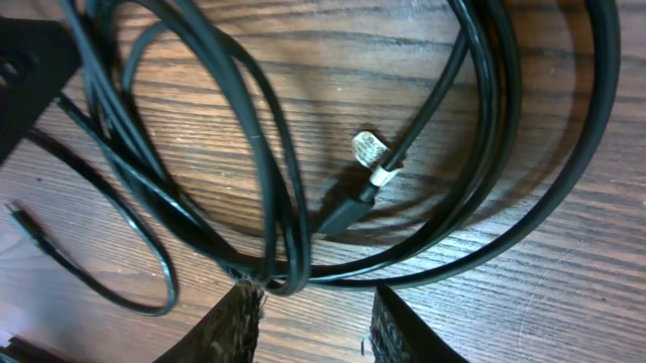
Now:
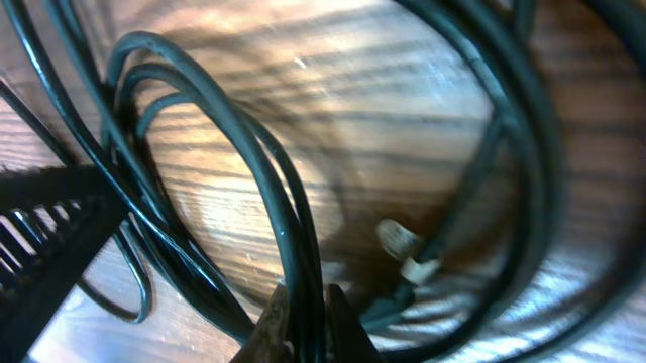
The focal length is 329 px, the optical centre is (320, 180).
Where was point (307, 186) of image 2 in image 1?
[287, 101]
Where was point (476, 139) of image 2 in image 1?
[443, 59]
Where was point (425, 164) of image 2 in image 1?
[396, 82]
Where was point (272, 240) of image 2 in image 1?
[249, 155]
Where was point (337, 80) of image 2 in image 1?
[327, 1]
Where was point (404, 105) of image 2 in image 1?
[383, 27]
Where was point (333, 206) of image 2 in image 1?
[311, 120]
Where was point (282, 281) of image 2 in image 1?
[256, 196]
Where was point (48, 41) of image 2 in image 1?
out of view
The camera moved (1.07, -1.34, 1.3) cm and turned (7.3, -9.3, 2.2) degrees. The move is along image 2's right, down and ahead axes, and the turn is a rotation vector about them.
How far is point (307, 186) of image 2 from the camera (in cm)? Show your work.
Match in image 1: (287, 101)
Lens distortion: small
Corrected for the turn = (287, 101) rotated by (-7.3, 9.3, -2.2) degrees = (339, 145)
Parallax in y = 145 − 186 = -41 px
Pixels from centre = 145 − 180 = -35 px
Depth = (focal length × move down − pixels from centre × move ahead) ÷ parallax = (329 × (-1.34) − (-35) × 1.3) ÷ (-41) = (-440.86 − (-45.5)) ÷ (-41) = -395.36 ÷ (-41) = 9.6 cm
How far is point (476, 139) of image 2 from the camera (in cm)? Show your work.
Match in image 1: (443, 59)
Lens distortion: small
Corrected for the turn = (443, 59) rotated by (-7.3, 9.3, -2.2) degrees = (498, 92)
Parallax in y = 92 − 139 = -47 px
Pixels from centre = 92 − 180 = -88 px
Depth = (focal length × move down − pixels from centre × move ahead) ÷ parallax = (329 × (-1.34) − (-88) × 1.3) ÷ (-47) = (-440.86 − (-114.4)) ÷ (-47) = -326.46 ÷ (-47) = 6.9 cm
